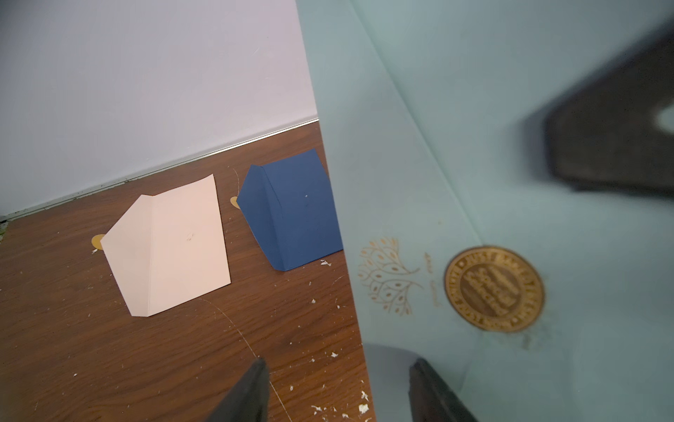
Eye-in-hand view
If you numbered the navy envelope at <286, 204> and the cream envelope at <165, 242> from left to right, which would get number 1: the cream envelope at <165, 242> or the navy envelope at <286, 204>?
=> the cream envelope
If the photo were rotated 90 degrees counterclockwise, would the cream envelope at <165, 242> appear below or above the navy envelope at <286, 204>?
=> below
